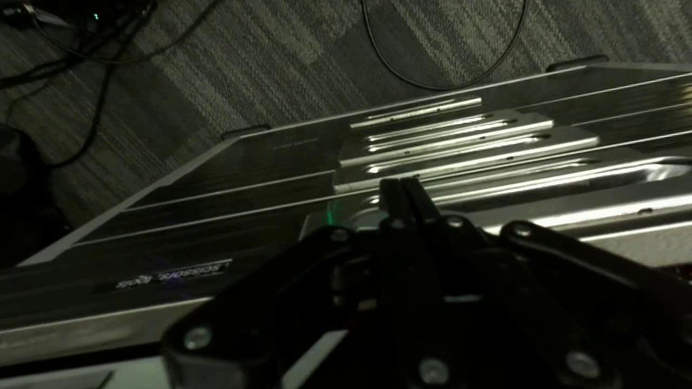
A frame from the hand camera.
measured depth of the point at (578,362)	6.7cm
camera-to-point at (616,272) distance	10.0cm
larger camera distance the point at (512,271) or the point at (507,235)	the point at (507,235)
